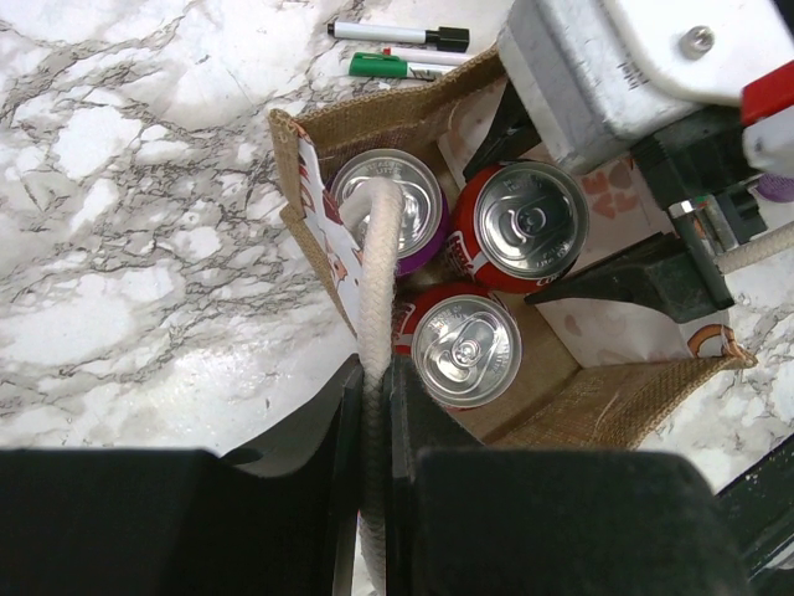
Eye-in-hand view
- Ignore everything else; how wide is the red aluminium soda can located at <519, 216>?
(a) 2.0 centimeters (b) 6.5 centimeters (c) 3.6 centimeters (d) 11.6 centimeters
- (b)
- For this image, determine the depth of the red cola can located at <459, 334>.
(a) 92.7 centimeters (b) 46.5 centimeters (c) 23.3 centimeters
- (c)
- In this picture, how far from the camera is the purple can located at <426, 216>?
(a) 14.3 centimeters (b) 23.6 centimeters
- (b)
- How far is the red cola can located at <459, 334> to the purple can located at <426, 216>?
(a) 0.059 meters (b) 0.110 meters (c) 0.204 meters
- (a)
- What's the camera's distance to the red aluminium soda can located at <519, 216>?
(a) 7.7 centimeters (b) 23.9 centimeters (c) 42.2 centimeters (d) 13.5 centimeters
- (b)
